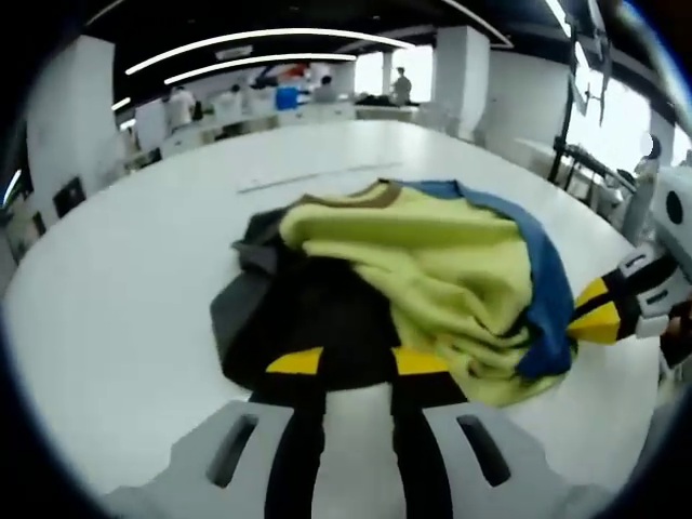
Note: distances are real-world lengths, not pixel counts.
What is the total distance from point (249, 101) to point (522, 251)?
240.5 cm

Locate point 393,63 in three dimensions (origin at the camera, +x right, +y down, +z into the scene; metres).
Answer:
(0.964, -4.751, 4.205)

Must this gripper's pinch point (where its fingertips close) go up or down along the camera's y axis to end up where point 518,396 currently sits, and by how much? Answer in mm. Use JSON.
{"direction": "down", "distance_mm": 33}

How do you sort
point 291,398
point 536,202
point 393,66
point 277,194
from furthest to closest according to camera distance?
point 393,66
point 536,202
point 277,194
point 291,398

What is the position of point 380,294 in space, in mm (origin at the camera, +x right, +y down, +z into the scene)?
(16, 24, 137)

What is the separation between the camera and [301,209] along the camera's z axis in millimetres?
157

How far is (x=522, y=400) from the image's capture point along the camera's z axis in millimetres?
87

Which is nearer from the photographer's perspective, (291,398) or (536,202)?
(291,398)

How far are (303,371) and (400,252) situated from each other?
0.093 m

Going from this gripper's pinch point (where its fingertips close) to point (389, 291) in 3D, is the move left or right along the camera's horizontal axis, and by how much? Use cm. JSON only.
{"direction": "right", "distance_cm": 2.2}

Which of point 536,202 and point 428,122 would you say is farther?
point 428,122

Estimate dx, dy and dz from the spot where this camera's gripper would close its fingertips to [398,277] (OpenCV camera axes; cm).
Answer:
(2.7, -3.7, 0.3)

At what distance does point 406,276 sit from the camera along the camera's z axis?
128 mm

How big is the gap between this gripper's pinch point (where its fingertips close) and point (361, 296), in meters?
0.028

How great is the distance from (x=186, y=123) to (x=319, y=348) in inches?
178.02

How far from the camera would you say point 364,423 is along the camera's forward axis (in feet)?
0.305

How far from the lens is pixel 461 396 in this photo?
67mm

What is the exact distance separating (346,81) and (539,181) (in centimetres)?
601.9

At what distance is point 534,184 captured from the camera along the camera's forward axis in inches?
16.40

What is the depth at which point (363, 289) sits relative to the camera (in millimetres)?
139

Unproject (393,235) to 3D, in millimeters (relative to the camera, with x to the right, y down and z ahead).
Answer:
(25, -12, 147)

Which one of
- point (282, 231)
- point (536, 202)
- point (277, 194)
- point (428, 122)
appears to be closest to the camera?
point (282, 231)

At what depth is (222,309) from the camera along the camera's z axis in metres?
0.116

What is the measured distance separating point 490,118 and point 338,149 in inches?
182.61

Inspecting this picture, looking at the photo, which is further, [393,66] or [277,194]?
[393,66]

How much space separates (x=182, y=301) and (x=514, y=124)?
4888mm

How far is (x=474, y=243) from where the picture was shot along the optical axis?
13.7 centimetres
